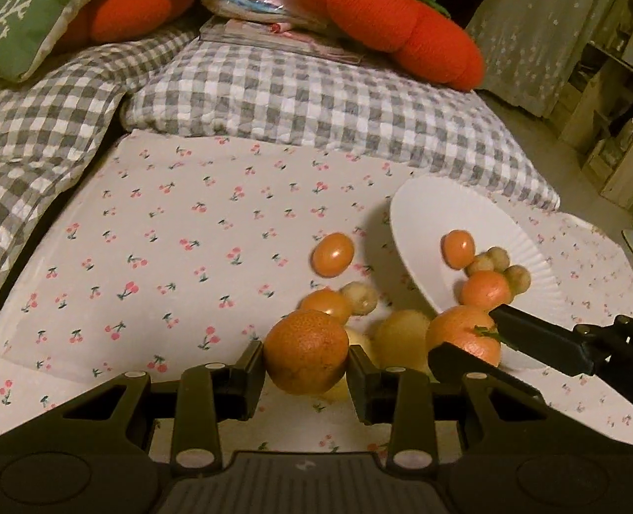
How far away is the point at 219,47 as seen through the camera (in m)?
0.440

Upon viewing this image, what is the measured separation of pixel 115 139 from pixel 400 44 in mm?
396

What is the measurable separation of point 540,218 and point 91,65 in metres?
0.622

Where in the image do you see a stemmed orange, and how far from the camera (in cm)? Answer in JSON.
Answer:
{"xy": [462, 332], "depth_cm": 14.9}

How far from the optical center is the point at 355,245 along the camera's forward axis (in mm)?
339

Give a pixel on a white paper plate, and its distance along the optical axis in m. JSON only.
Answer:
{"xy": [440, 210], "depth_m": 0.347}

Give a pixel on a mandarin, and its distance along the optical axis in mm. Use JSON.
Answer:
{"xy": [485, 288], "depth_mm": 283}

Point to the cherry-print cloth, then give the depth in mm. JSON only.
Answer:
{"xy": [177, 245], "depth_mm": 295}

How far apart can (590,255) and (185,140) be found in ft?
1.880

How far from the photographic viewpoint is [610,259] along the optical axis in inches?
17.78

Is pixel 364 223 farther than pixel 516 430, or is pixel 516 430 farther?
pixel 364 223

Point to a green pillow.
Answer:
(14,12)

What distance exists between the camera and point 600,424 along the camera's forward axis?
0.258m

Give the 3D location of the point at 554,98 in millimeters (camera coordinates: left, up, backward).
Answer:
(-1519, 1015, -1829)

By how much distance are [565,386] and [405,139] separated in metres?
0.332

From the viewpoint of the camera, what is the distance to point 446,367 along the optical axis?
0.135 m

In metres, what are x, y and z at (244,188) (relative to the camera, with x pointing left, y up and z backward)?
(0.071, 0.068, -0.356)

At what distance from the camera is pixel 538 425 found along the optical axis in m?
0.062

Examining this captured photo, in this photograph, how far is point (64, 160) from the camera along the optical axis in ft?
0.956

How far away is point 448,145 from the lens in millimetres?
437

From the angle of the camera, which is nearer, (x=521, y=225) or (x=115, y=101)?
(x=115, y=101)

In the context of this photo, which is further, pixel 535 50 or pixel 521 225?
pixel 535 50
